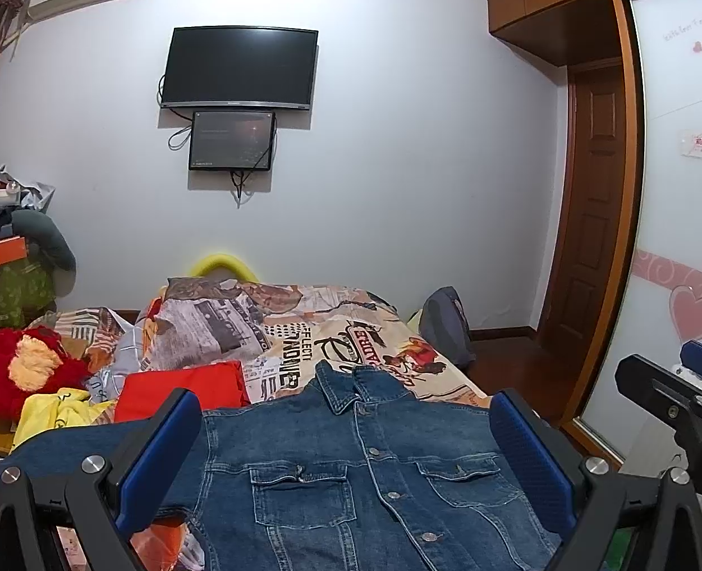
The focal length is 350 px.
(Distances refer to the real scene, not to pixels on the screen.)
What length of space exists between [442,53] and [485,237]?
3.752 feet

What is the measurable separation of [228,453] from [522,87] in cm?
240.8

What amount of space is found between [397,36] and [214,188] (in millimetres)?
1259

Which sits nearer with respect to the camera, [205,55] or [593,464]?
[593,464]

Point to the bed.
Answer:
(344, 336)

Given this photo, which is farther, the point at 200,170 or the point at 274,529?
the point at 200,170

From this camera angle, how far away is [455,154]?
5.846 feet

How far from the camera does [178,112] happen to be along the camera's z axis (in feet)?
4.383

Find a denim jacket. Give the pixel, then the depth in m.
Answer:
(361,493), 0.360 m

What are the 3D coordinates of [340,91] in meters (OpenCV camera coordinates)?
(-0.049, -0.964, 1.520)

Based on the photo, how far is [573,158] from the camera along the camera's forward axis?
6.010 ft

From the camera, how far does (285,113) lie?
1.488 meters

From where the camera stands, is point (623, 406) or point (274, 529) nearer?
point (274, 529)

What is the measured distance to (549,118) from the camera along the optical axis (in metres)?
1.886

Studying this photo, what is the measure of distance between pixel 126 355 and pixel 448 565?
0.736 m

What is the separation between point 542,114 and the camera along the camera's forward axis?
1.859 meters

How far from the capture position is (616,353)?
1036 millimetres

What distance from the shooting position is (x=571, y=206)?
6.228 ft

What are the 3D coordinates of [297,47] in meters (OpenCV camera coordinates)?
(-0.246, -1.133, 1.338)
